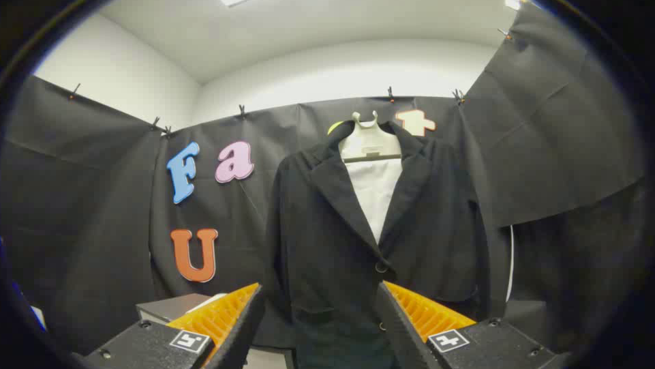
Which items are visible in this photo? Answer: A jacket, a hanger, colourful letters, clips, dark sheeting and gripper fingers
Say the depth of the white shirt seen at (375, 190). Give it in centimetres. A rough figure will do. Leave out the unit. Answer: 40
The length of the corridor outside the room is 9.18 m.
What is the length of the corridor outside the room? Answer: 9.18 m
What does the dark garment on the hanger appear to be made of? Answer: The garment appears to be made of woven fabric.
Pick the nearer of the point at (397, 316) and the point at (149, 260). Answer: point at (397, 316)
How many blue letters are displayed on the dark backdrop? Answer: One blue letter
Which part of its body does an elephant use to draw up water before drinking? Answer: An elephant uses its trunk to draw up water before drinking.
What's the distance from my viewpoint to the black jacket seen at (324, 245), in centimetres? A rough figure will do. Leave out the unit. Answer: 37
